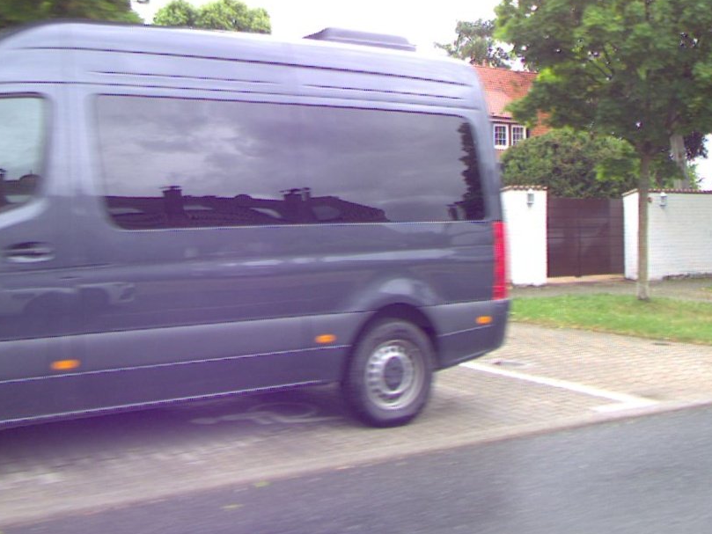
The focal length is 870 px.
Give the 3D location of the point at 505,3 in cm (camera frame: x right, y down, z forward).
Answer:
(227, -387, 1328)

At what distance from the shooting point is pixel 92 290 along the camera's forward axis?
16.0 feet

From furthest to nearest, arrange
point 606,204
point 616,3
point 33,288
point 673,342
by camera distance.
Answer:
point 606,204 → point 616,3 → point 673,342 → point 33,288

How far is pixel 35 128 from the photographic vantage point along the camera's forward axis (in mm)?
4683

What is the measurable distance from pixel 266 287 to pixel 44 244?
4.67 ft

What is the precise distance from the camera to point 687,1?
11.7 metres

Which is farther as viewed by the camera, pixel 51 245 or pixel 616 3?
pixel 616 3

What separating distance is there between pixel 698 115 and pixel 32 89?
413 inches

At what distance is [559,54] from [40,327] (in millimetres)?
11202

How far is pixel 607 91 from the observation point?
43.8 ft

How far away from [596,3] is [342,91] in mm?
7543

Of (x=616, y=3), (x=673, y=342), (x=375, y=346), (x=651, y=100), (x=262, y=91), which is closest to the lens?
(x=262, y=91)

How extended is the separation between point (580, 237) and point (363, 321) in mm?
15313

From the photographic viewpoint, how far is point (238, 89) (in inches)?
214

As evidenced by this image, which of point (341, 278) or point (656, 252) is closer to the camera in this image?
point (341, 278)

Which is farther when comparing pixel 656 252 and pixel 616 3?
pixel 656 252

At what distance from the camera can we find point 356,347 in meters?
5.94

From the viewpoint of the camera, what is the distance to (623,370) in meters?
8.21

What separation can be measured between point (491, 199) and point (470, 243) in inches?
14.1

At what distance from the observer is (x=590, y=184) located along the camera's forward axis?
75.2 feet

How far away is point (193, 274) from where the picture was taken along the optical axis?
17.2 ft

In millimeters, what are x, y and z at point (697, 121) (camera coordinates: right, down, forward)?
(4854, -2018, 12799)

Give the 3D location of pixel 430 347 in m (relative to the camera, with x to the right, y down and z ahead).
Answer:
(0.53, 0.56, 6.46)
